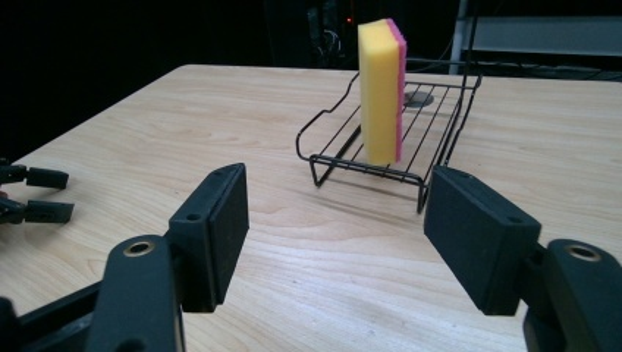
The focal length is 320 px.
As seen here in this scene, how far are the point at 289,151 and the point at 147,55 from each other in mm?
1094

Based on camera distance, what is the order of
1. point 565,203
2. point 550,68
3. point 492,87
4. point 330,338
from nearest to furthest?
point 330,338 → point 565,203 → point 492,87 → point 550,68

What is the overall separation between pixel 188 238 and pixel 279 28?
5.338ft

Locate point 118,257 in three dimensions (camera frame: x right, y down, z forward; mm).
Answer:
(-38, 16, 63)

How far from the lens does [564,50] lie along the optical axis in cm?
137.4

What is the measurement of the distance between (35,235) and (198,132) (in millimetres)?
228

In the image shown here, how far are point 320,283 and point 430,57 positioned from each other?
206.9 centimetres

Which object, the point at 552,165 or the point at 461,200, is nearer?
the point at 461,200

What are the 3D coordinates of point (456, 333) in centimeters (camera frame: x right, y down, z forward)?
(9.6, 10.4, 20.8)

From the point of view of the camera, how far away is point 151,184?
395 mm

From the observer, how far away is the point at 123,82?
1.141 meters

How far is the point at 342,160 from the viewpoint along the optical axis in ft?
0.957

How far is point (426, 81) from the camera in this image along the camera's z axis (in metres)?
0.484

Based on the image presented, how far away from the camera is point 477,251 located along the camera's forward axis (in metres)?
0.077

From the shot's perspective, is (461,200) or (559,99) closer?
(461,200)

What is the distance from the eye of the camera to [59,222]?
35.3 centimetres

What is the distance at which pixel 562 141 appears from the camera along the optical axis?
33.4 centimetres

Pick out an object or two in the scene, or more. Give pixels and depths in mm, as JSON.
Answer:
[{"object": "sponge", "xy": [380, 91], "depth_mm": 249}]
